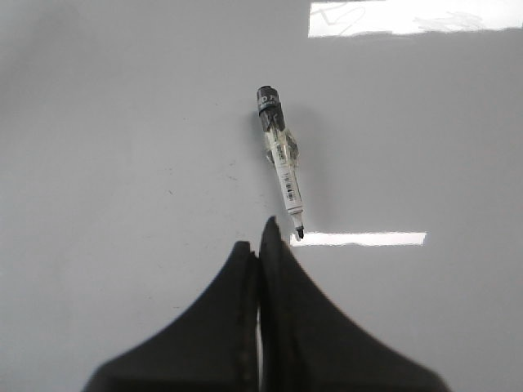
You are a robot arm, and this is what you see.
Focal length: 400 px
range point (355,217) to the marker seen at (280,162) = 8.5 centimeters
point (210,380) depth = 5.5 centimeters
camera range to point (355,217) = 35.7 centimeters
